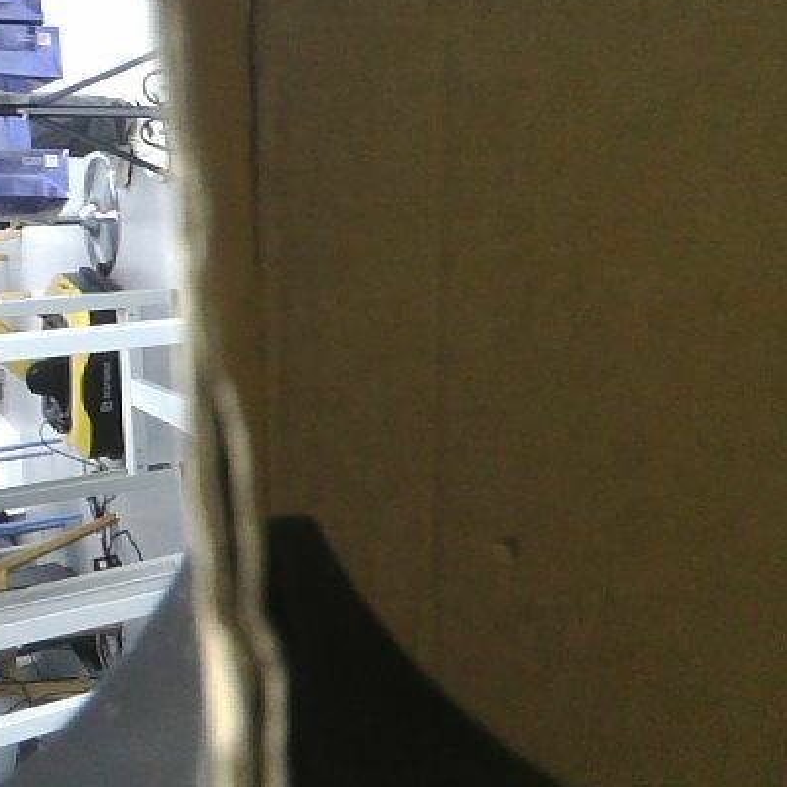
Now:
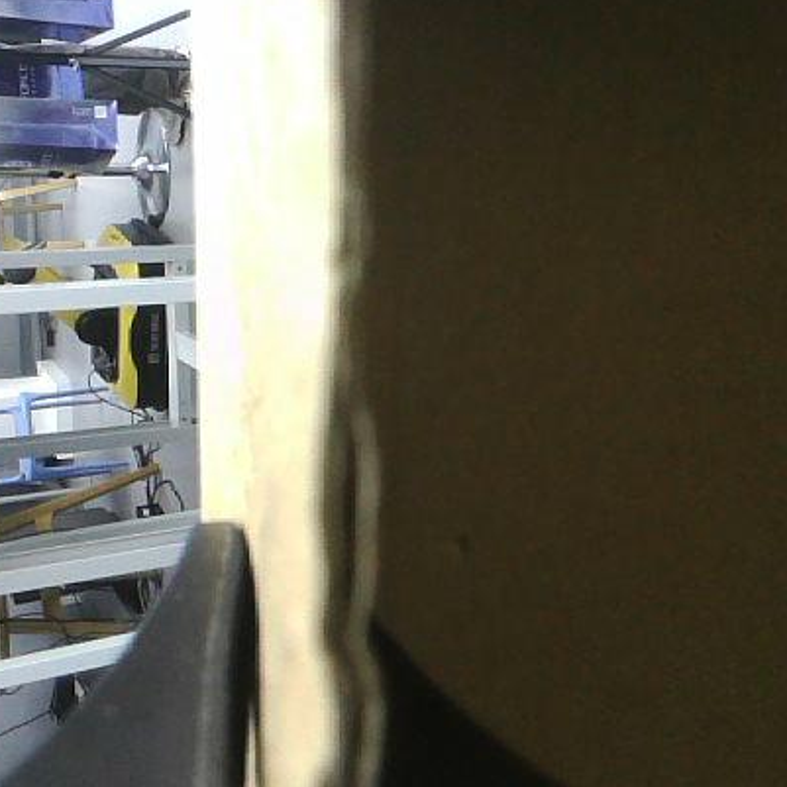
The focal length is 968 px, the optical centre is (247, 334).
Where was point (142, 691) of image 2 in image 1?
on the gripper
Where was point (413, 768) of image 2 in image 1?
on the gripper
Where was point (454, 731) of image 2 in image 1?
on the gripper
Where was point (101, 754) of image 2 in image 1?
on the gripper
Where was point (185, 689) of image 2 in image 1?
on the gripper
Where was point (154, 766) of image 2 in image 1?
on the gripper
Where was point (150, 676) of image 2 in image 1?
on the gripper
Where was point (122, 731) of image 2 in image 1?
on the gripper
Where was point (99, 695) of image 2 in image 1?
on the gripper
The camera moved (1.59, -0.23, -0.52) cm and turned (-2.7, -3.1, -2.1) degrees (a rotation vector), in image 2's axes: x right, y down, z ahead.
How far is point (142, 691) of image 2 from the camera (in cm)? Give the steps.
In image 1: it moves with the camera, so can't triangulate
Depth: about 8.0 cm
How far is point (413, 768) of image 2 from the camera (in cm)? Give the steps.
In image 1: it moves with the camera, so can't triangulate
Depth: about 6.7 cm
